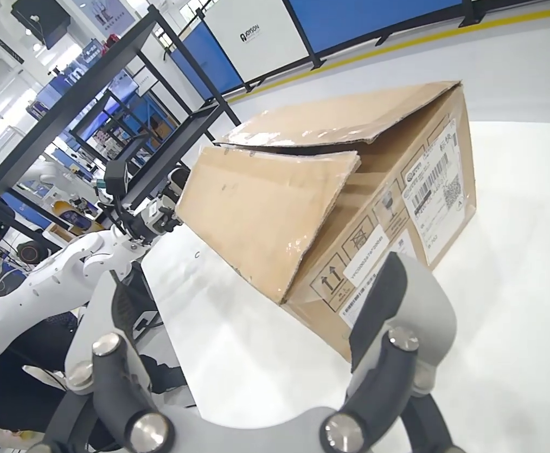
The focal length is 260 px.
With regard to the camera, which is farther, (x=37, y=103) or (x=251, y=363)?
(x=37, y=103)

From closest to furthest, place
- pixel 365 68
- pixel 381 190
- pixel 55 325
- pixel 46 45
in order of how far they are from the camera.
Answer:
pixel 381 190 → pixel 55 325 → pixel 365 68 → pixel 46 45

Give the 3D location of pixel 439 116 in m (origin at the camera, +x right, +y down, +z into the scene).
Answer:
(0.140, -0.093, 0.229)

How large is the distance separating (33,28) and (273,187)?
15.288ft

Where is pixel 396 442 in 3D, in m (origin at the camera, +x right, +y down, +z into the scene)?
(0.112, 0.201, 0.229)

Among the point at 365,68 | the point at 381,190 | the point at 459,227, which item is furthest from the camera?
the point at 365,68

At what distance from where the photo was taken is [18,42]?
332.0 centimetres

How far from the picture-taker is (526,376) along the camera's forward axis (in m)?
0.21

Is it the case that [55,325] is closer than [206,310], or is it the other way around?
[206,310]

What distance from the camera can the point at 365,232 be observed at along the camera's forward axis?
21.8 centimetres

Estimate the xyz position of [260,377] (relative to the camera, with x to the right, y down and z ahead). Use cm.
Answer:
(-2.0, 20.6, 33.9)

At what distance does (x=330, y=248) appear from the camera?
0.20 meters

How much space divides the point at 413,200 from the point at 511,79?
165.7 centimetres

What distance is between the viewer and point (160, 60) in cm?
356.9

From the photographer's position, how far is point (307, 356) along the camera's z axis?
32.4 centimetres

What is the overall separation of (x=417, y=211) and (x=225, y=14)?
12.492 feet

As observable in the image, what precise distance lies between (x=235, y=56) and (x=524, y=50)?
10.519 feet

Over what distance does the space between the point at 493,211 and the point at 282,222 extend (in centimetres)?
26.3

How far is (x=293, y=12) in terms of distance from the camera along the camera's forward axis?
2.59 meters

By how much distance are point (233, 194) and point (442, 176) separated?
216mm

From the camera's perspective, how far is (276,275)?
7.89 inches

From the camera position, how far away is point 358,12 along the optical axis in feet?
7.38

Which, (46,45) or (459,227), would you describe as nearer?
(459,227)
